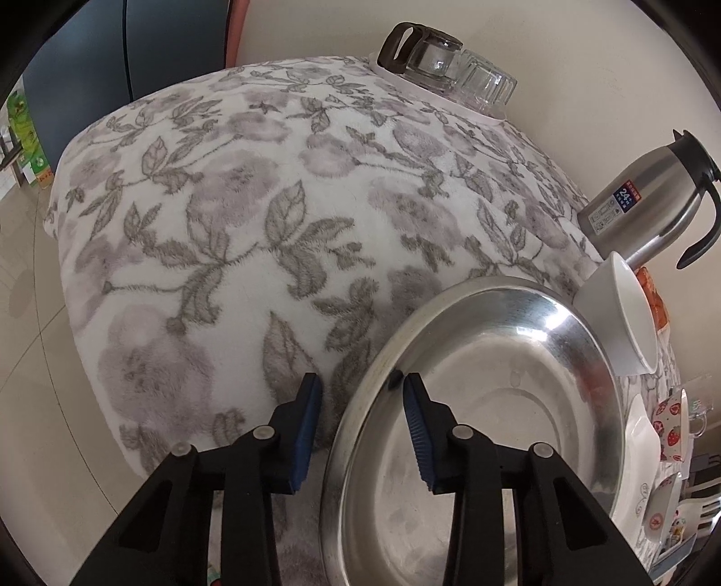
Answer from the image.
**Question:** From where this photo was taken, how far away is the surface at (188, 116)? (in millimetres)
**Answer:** Looks like 182 millimetres.

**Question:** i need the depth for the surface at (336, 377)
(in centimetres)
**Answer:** About 13.0 centimetres from the camera.

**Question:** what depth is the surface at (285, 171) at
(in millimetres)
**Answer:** Approximately 175 millimetres.

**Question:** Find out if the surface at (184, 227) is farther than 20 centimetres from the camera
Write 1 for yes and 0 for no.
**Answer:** 0

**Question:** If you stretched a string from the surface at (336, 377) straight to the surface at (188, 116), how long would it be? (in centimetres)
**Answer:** About 27.8 centimetres, straight-line.

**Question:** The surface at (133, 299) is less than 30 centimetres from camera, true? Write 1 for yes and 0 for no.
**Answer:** 1

